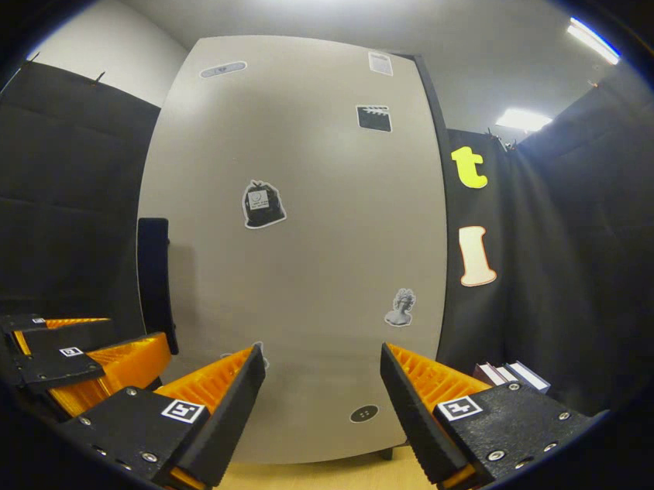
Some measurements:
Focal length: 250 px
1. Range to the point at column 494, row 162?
About 39.4 inches.
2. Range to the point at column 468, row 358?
About 30.7 inches.
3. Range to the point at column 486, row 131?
About 42.2 inches.
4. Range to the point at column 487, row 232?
About 36.0 inches.
